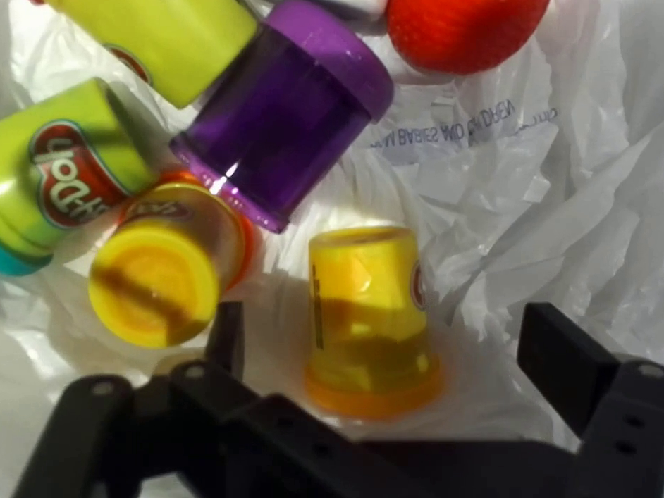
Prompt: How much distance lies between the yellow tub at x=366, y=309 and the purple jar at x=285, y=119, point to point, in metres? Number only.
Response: 0.069

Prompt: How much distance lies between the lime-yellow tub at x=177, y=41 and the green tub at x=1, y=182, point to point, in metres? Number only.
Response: 0.063

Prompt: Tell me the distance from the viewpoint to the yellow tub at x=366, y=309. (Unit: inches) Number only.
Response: 6.7

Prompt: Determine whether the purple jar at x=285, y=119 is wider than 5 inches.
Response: No

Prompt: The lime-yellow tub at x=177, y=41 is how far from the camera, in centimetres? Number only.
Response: 13.6

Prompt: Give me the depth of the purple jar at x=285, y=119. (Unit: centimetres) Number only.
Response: 14.0

